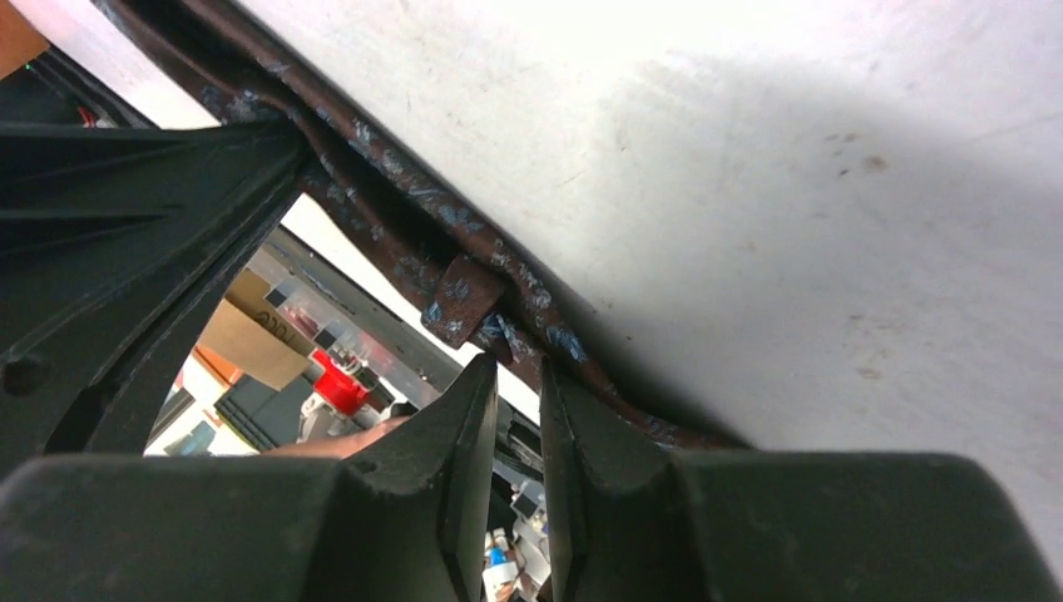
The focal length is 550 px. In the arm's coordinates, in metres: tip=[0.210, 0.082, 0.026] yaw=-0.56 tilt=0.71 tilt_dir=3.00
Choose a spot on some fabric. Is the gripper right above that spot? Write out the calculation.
Fabric: at (448, 260)
Where the gripper would land: (517, 365)
Gap right in the image ≈ -0.024 m
Gap up in the image ≈ 0.027 m
Image right, in the arm's axes = (cos(yaw), sin(yaw)) = (cos(-0.56), sin(-0.56)) = (0.847, -0.531)
Image up, in the arm's axes = (-sin(yaw), cos(yaw)) = (0.531, 0.847)
Move = gap right × image right + gap up × image up = -0.024 × (0.847, -0.531) + 0.027 × (0.531, 0.847) = (-0.006, 0.036) m
Goal = tip + move = (0.210, 0.082) + (-0.006, 0.036) = (0.204, 0.118) m
Length of the move = √((-0.006)² + 0.036²) = 0.036 m
Lined up (within 0.02 m)? 0.036 ≥ 0.02, so no
